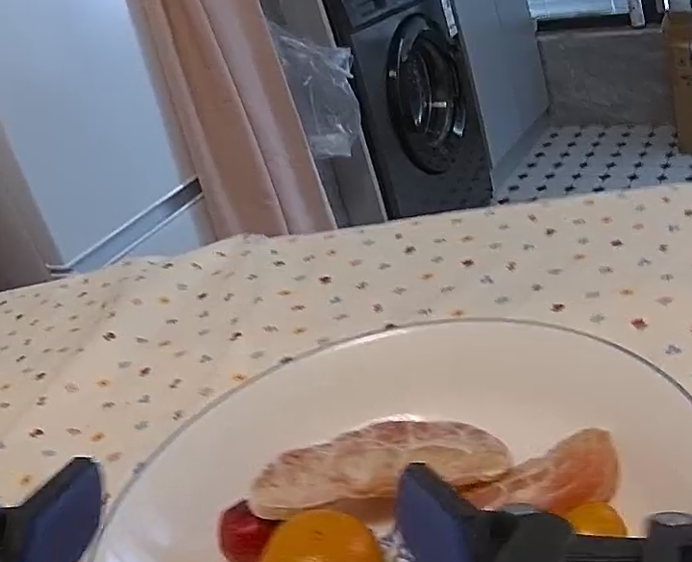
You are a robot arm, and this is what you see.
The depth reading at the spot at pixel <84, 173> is 1.06 m.
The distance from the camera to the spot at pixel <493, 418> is 0.27 m.
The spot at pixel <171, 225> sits 1.22 m from the camera.
